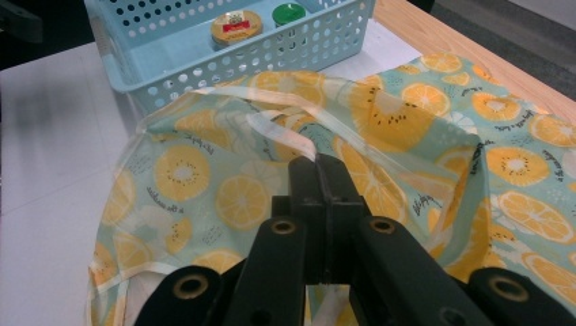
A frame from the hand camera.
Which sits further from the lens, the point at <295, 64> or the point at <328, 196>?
The point at <295, 64>.
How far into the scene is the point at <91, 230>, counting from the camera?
The camera is 10.8 inches from the point at <91, 230>.
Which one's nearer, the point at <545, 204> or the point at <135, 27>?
The point at <545, 204>, I think.
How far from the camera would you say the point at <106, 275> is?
Its depth is about 9.3 inches.
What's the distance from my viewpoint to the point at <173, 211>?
About 9.0 inches.
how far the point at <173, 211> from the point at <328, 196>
approx 7.0 inches
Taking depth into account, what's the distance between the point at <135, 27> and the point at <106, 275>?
~13.1 inches
